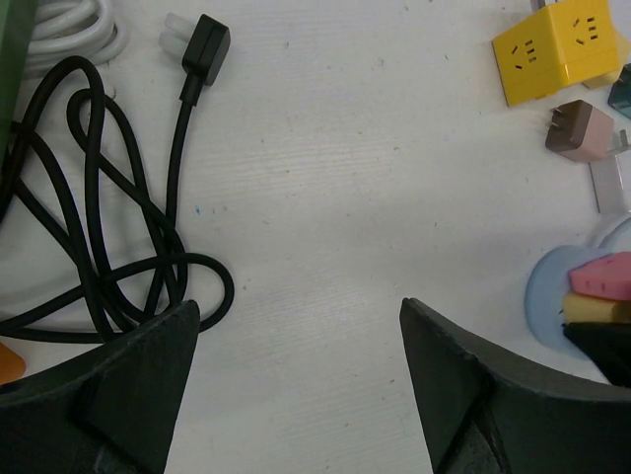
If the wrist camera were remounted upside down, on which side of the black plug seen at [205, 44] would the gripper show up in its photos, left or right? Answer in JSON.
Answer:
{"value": "left"}
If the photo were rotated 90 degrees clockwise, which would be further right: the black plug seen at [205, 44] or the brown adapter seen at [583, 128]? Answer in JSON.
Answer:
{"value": "the black plug"}
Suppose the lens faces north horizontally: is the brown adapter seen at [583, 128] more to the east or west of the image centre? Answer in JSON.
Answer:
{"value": "east"}
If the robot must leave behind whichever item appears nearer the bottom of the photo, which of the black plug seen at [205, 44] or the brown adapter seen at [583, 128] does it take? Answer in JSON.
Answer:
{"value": "the black plug"}
